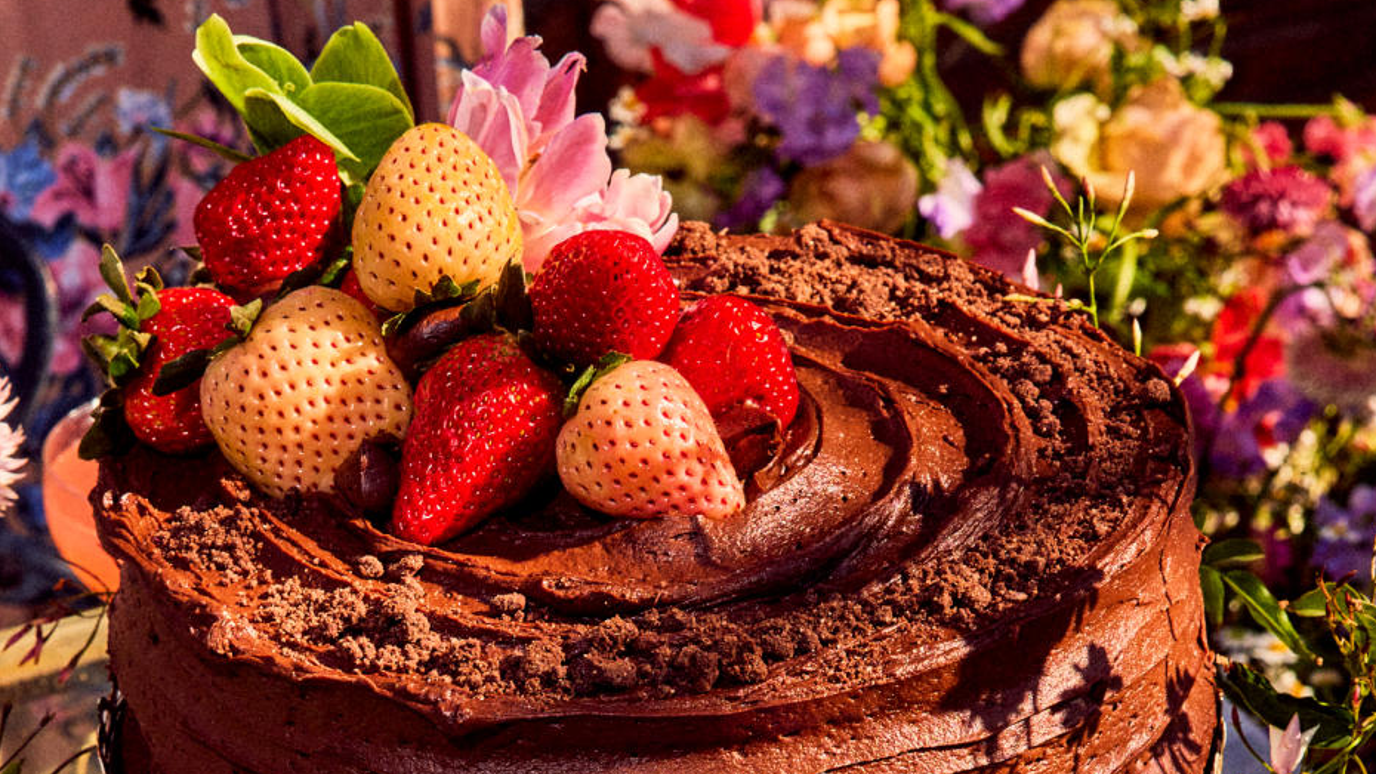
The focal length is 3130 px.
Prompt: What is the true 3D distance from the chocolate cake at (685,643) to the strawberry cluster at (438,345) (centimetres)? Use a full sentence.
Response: The strawberry cluster at (438,345) lies at a distance from the chocolate cake at (685,643) of about 9.4 cm.

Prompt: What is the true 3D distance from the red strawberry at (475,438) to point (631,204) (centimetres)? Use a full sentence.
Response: Point (631,204) lies at a distance from the red strawberry at (475,438) of about 9.6 cm.

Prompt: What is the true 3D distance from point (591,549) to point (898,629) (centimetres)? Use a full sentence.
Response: Point (898,629) lies at a distance from point (591,549) of about 7.0 cm.

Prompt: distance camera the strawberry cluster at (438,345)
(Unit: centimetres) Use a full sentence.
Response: The camera sees the strawberry cluster at (438,345) at a depth of 65.7 cm.

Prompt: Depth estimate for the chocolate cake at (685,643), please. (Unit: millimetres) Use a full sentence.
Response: Seen from the camera, the chocolate cake at (685,643) lies at a depth of 611 mm.

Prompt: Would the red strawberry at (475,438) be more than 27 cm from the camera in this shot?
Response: Yes

